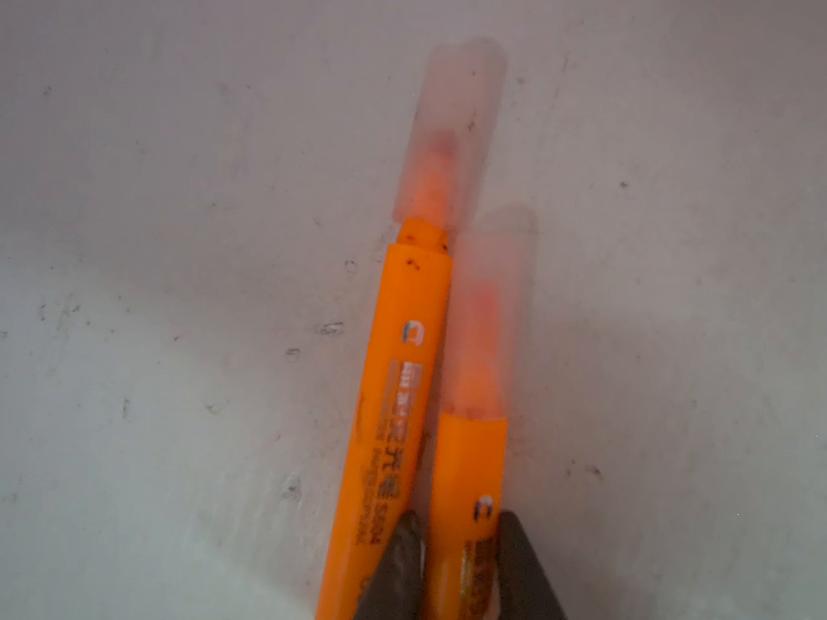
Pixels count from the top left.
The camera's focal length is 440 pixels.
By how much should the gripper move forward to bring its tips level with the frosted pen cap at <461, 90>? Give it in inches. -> 2.0 inches.
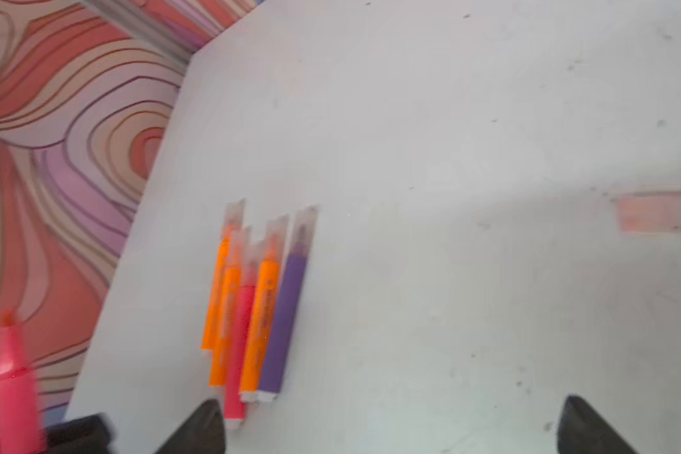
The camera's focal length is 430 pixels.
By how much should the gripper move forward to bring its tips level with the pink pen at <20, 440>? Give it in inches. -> 2.1 inches.
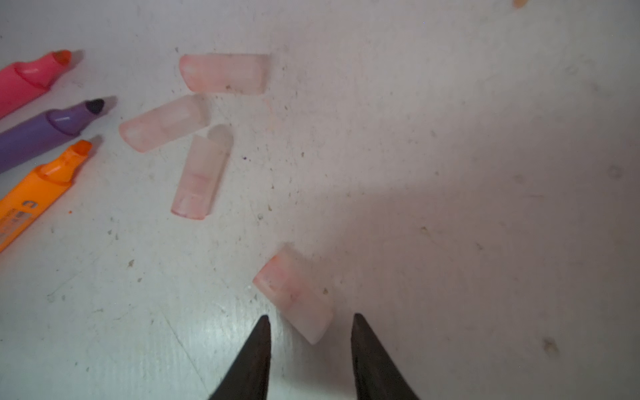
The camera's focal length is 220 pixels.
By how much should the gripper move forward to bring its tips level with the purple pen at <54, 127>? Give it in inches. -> 2.3 inches.
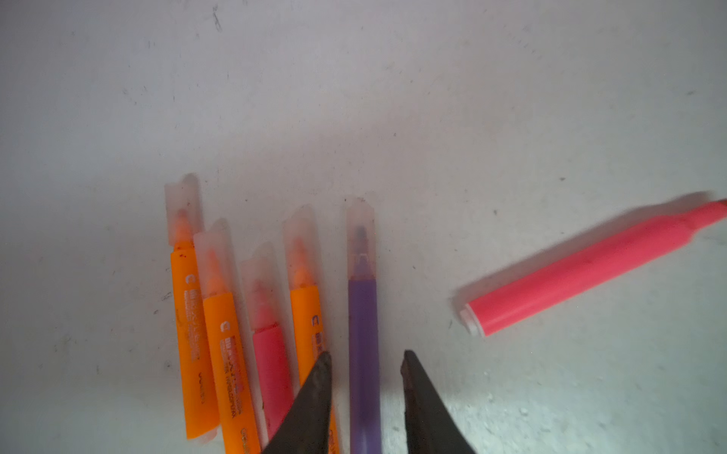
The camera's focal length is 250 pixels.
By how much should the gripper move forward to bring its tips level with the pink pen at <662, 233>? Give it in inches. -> 1.2 inches.
